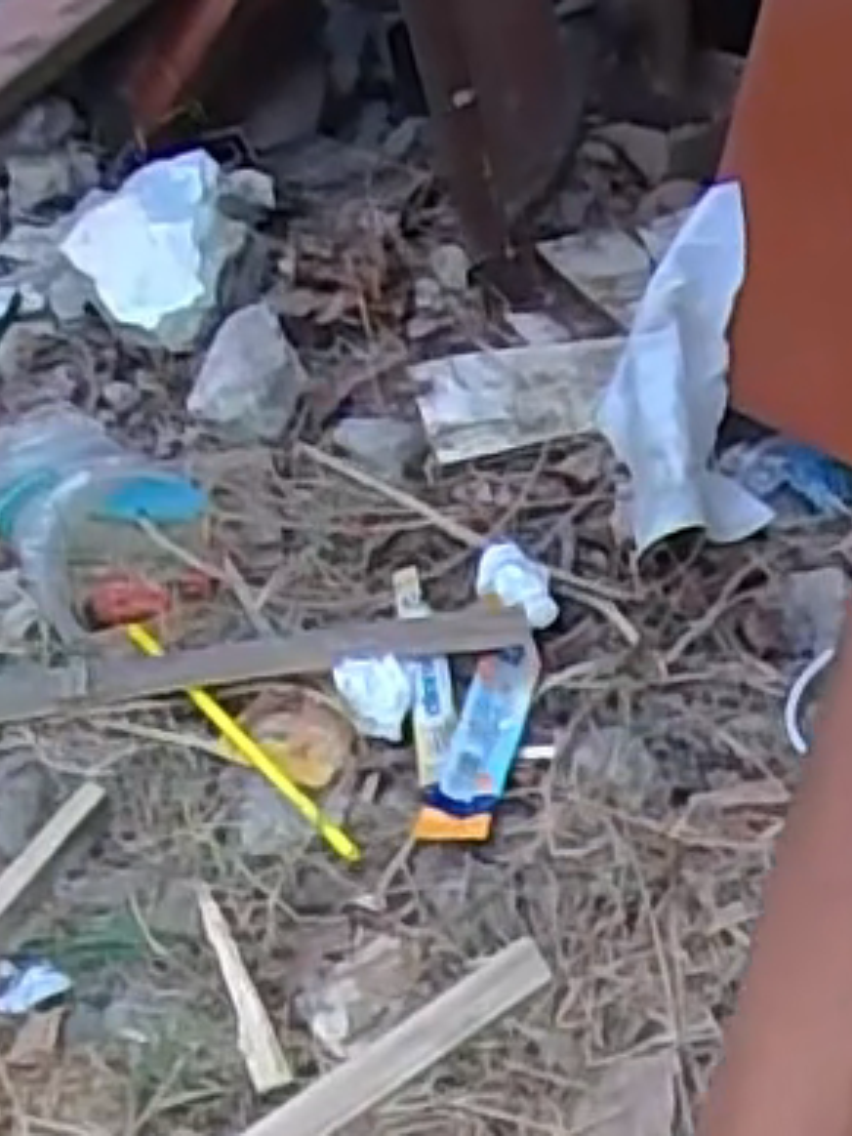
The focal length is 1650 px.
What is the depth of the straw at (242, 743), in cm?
74.6
